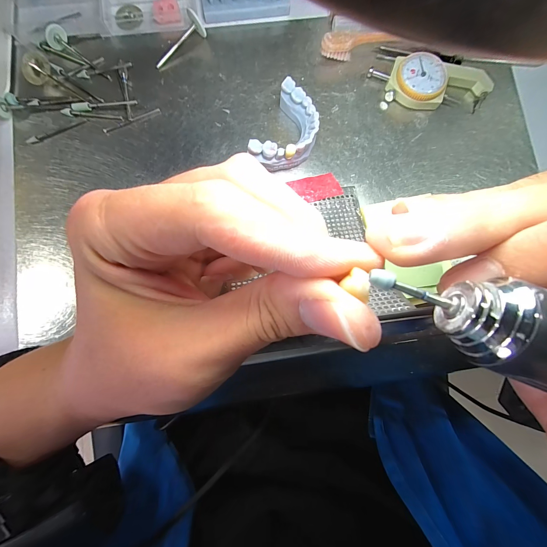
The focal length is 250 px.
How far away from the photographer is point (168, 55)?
195 mm

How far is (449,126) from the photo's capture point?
19.9 centimetres

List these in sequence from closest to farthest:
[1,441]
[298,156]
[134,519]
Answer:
[1,441], [298,156], [134,519]

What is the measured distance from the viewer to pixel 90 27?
19.9cm

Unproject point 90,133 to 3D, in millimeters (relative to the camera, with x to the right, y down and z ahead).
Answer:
(-138, -106, 187)

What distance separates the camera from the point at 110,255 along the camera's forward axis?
0.073 meters

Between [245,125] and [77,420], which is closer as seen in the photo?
[77,420]

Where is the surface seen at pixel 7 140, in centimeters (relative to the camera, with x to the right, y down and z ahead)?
(-20.1, -10.0, 18.7)

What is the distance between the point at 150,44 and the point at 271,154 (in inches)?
5.80

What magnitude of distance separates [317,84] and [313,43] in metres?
0.037

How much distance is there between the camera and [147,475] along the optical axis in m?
0.264

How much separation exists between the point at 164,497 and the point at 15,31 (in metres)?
0.418

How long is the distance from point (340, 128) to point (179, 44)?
14.3cm

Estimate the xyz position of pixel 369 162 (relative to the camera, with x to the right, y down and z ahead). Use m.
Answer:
(0.075, -0.086, 0.192)

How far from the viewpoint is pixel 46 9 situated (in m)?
0.197

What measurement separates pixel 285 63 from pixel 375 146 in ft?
0.324

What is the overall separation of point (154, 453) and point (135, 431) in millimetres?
51

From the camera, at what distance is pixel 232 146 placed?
189mm

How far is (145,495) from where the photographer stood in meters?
0.243

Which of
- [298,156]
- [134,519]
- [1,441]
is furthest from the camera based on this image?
[134,519]

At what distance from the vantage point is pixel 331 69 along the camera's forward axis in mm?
201

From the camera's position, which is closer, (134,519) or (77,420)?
(77,420)

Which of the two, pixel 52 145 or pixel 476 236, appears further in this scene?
pixel 52 145
